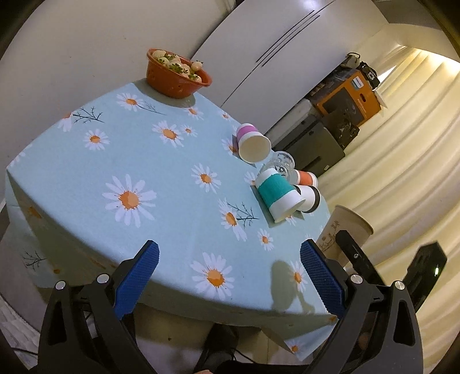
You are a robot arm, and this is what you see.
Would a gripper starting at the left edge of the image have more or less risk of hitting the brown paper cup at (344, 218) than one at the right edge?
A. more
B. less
B
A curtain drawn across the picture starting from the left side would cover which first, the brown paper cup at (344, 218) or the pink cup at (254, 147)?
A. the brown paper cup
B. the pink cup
B
